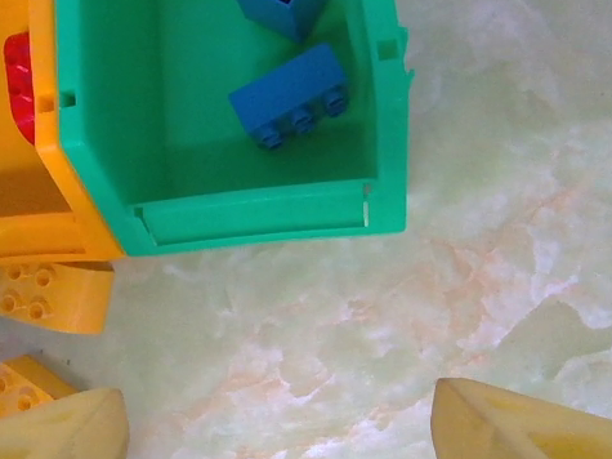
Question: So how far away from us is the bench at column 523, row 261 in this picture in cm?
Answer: about 22.7 centimetres

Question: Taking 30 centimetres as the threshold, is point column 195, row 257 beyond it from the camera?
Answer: no

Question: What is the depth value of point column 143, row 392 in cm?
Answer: about 24.6 centimetres

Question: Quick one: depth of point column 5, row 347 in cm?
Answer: about 25.7 centimetres

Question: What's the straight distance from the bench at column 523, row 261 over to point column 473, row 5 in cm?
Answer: about 11.9 centimetres

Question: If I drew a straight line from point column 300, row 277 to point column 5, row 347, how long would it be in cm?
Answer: about 16.3 centimetres

